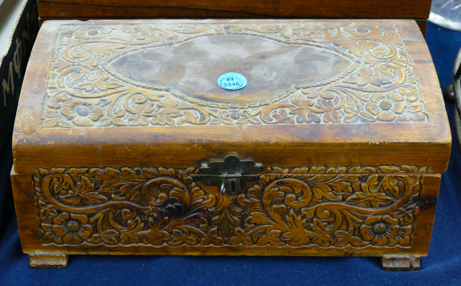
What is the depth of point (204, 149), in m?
0.674
